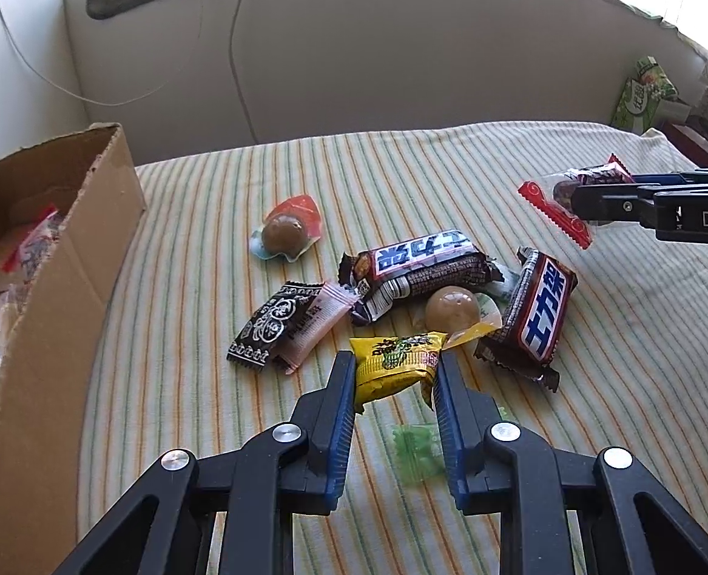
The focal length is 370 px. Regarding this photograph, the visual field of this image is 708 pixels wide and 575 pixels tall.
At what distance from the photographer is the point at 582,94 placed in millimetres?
655

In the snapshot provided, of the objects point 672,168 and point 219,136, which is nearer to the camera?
point 672,168

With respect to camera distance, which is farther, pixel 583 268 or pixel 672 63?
pixel 672 63

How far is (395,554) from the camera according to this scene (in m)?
0.108

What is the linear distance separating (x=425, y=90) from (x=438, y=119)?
7.1 centimetres

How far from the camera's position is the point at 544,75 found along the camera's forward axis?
610 mm

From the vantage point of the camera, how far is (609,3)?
18.81 inches

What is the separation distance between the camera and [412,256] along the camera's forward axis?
0.179 meters

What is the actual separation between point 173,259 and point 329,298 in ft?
0.323

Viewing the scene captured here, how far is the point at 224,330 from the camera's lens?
0.562 feet

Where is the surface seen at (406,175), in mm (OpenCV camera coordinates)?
(36, -79, 254)

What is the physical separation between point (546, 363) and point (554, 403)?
20 mm

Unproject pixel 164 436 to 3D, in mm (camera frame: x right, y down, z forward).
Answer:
(-81, 63, 135)

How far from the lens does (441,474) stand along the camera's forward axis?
0.127 meters

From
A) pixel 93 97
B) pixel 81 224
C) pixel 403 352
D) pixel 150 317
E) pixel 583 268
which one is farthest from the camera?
pixel 93 97

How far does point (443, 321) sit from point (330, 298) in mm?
53

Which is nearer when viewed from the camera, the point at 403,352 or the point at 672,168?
the point at 403,352

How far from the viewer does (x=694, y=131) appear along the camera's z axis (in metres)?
0.598

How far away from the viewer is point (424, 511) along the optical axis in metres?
0.119

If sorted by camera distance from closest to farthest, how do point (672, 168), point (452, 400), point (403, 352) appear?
point (452, 400) → point (403, 352) → point (672, 168)

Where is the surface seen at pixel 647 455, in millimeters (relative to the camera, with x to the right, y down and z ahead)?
(132, 82, 120)

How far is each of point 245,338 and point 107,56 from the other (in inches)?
23.28

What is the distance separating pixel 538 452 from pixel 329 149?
10.17 inches
